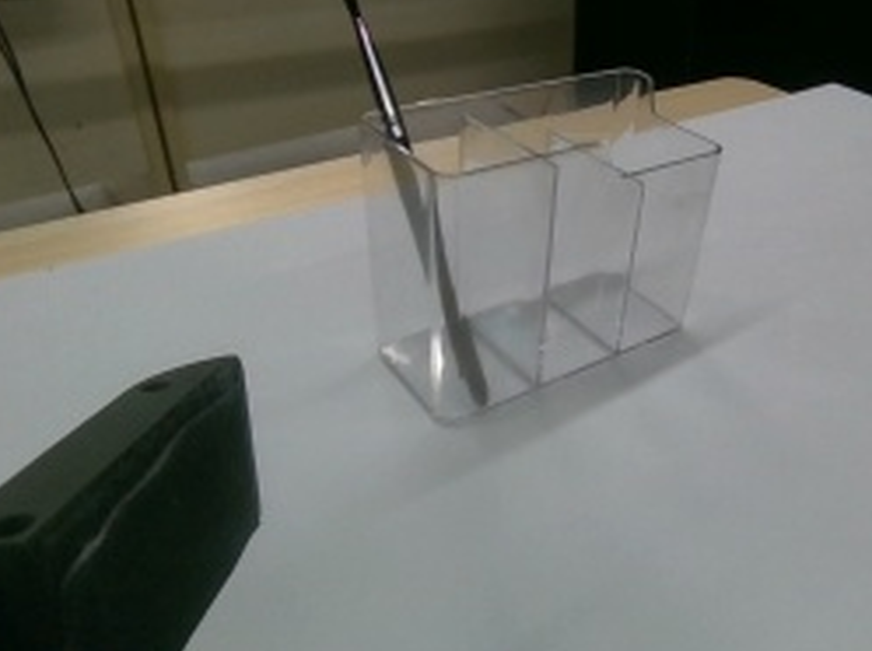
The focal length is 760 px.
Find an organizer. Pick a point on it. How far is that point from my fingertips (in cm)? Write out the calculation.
Where the fingertips would meet: pixel (591, 386), depth ≈ 11.4 cm
Organizer: pixel (537, 208), depth ≈ 25.1 cm
Ahead = object depth - fingertip depth = 25.1 - 11.4 = 13.7 cm
Right of the fingertips ≈ -0.6 cm
Down from the fingertips ≈ -5.0 cm
Straight-line distance = sqrt(ahead^2 + right^2 + down^2) = sqrt(13.7^2 + (-0.6)^2 + (-5.0)^2) = 14.6 cm
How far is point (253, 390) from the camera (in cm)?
29.4
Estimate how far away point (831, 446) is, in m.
0.286
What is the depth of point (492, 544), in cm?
24.1
